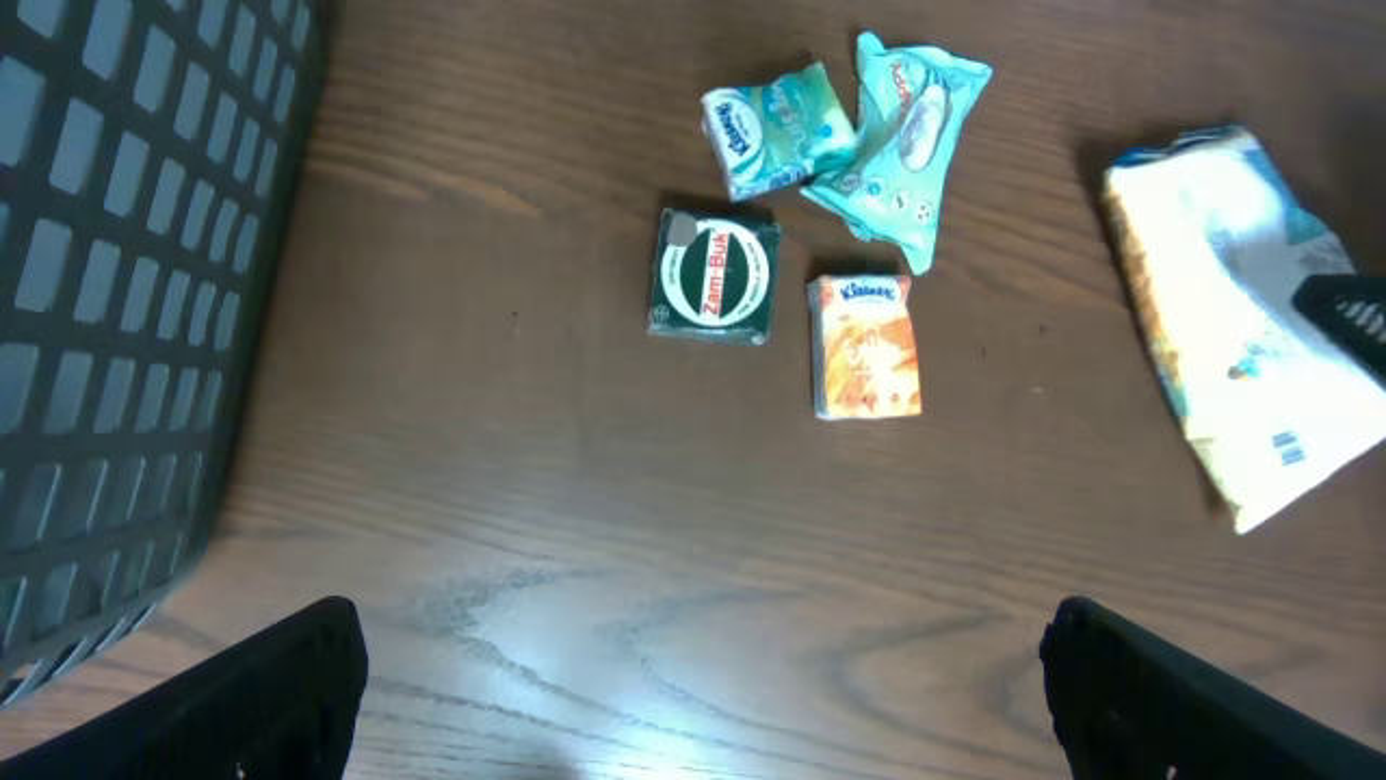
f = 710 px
Does the green box at pixel (x=715, y=252) have a width larger than 10 cm? Yes or no?
Answer:
No
if the fingers only open to 2 cm, is the orange pack too wide for them? Yes or no?
Answer:
Yes
Measured from the camera's view, what's the offset of the green box at pixel (x=715, y=252) from the orange pack at pixel (x=863, y=332) in left/right, up/down and forward/back? Measure in centimetres. Round it. Count right and up and forward as positive.
Answer:
(-7, 4, 1)
